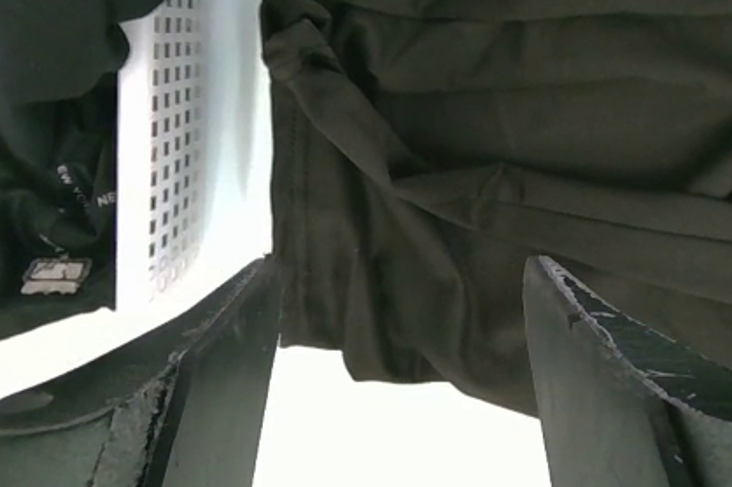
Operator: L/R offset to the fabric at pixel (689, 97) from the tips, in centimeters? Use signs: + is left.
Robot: -11.8
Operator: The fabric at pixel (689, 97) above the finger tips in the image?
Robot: yes
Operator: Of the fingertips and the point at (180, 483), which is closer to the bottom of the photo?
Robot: the point at (180, 483)
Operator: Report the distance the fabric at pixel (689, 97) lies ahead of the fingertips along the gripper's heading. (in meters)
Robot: 0.127
